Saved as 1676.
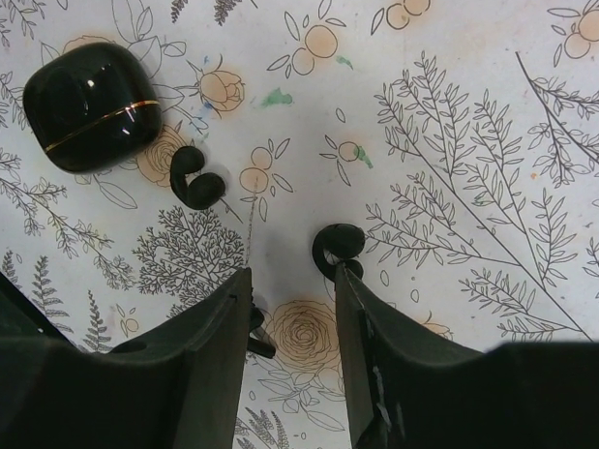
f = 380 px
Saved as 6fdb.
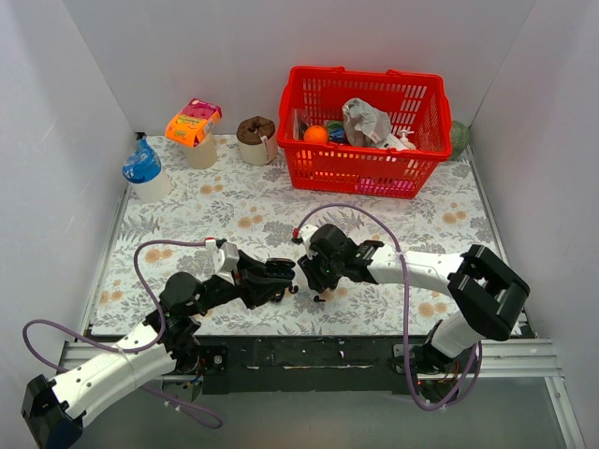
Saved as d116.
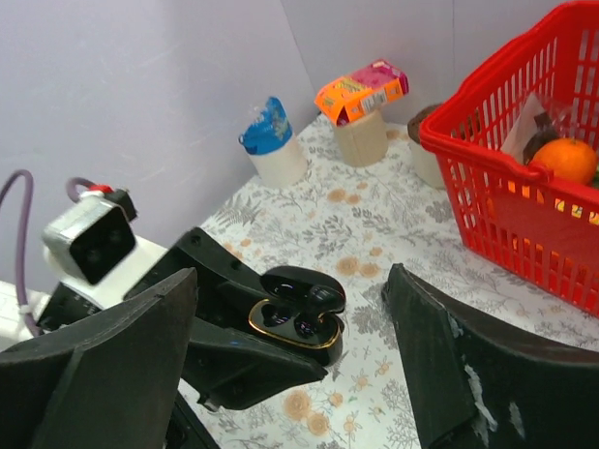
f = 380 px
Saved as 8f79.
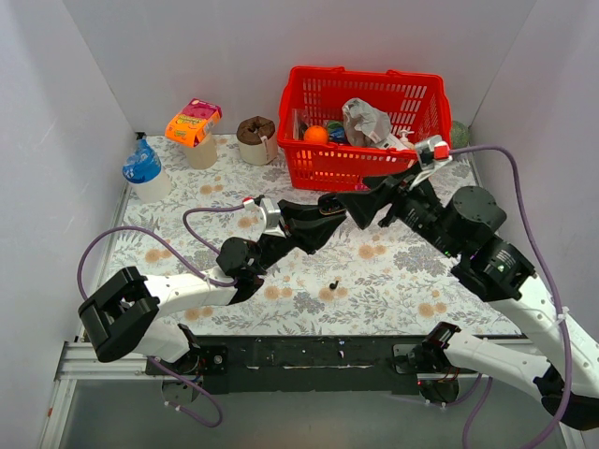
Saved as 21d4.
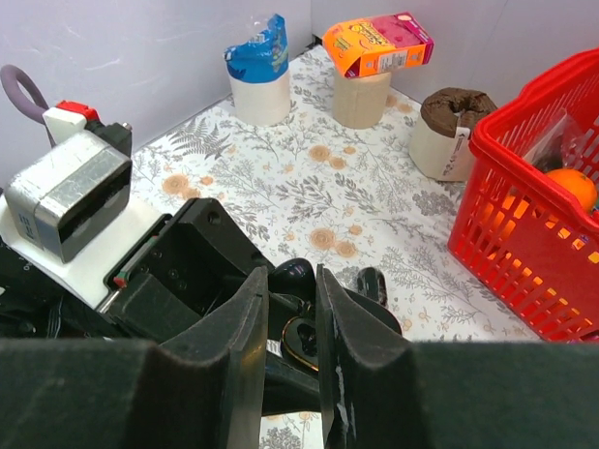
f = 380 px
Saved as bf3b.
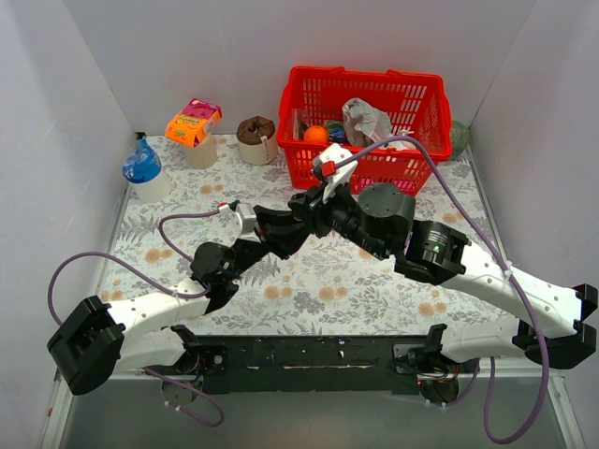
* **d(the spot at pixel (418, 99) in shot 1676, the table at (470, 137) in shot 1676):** 0.025 metres
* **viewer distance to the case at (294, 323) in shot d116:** 0.207 metres
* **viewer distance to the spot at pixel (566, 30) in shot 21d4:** 0.539 metres
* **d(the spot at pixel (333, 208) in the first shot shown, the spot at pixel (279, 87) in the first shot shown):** 0.054 metres
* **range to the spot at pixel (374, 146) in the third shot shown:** 0.791 metres
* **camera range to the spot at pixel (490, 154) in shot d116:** 0.384 metres
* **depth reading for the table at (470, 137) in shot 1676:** 0.147 metres
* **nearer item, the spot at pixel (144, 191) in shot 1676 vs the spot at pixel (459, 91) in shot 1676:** the spot at pixel (459, 91) in shot 1676
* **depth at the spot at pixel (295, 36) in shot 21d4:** 0.898 metres
